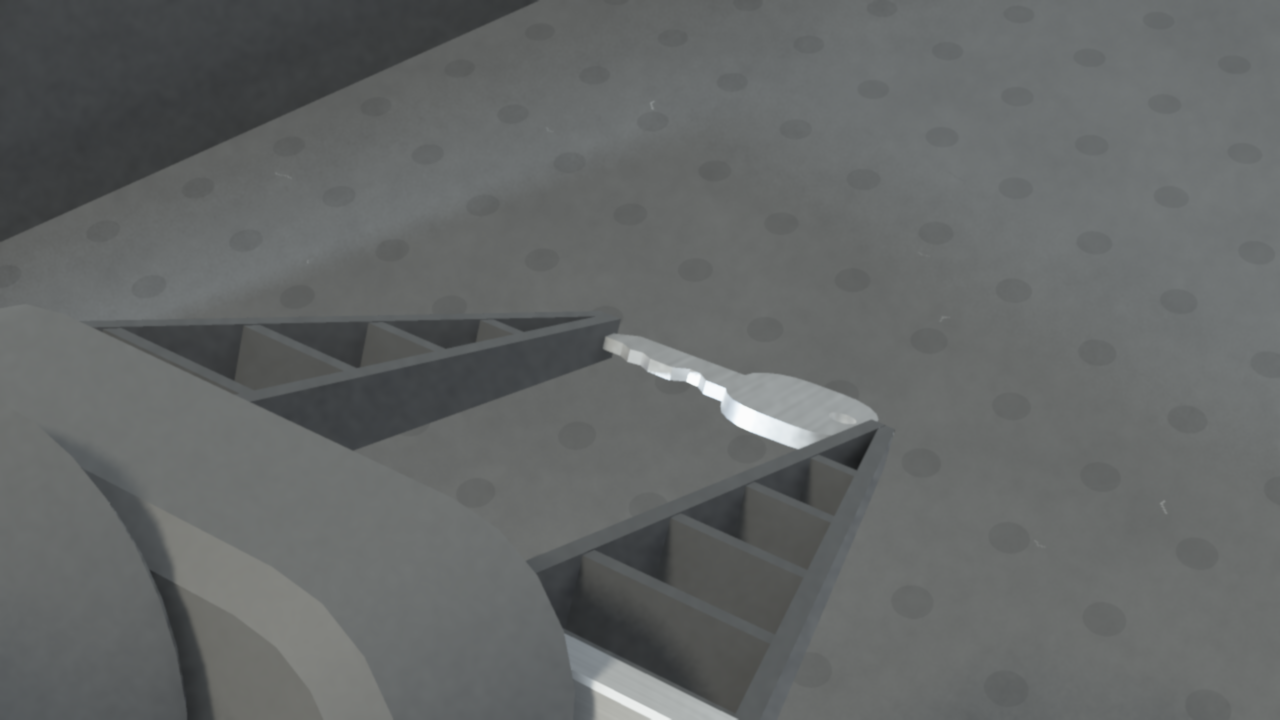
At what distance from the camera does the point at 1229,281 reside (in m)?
0.650

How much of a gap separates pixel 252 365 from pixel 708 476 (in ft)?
1.242

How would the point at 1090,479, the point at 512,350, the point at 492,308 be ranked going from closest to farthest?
the point at 512,350
the point at 1090,479
the point at 492,308

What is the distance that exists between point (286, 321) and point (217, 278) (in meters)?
0.460

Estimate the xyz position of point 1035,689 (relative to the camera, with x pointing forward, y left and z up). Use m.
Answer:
(0.534, -0.114, -0.095)

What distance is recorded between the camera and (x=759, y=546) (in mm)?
217

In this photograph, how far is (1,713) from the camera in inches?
4.83

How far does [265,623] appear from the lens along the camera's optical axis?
0.446 feet

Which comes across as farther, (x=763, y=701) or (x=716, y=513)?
(x=716, y=513)

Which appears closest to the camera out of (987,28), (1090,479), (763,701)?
(763,701)

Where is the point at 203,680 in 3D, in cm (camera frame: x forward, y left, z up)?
(13.9, 3.3, -2.4)

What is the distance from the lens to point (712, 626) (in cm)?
17.9

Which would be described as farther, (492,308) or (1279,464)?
(492,308)

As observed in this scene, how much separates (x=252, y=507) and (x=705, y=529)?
0.066 metres

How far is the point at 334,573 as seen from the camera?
141 millimetres

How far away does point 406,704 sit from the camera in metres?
0.136

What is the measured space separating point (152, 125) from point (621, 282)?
9.76 inches

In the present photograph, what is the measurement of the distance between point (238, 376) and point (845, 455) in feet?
0.258

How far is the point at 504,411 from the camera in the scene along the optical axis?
624 millimetres

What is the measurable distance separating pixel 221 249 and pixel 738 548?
20.64 inches

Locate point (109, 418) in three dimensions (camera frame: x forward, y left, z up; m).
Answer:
(0.157, 0.045, -0.005)

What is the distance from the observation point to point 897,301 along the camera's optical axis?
2.139 feet
